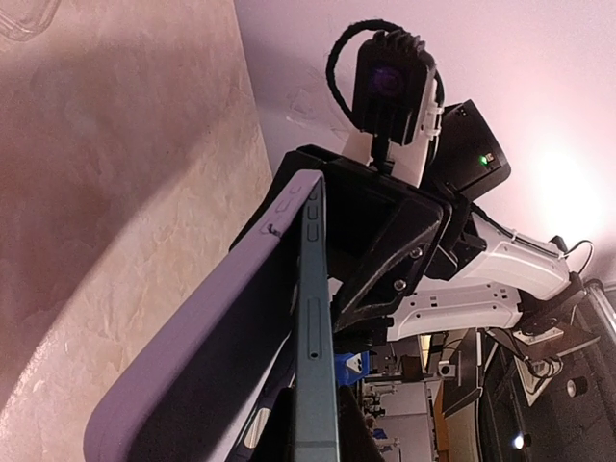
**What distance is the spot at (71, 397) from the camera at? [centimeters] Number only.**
11.4

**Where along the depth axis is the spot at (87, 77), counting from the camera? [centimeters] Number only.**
13.7

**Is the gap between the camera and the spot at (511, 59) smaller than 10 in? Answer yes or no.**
No.

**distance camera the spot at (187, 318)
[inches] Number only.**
2.9

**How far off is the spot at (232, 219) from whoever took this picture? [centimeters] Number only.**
33.6

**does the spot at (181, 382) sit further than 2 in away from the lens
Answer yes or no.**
Yes.

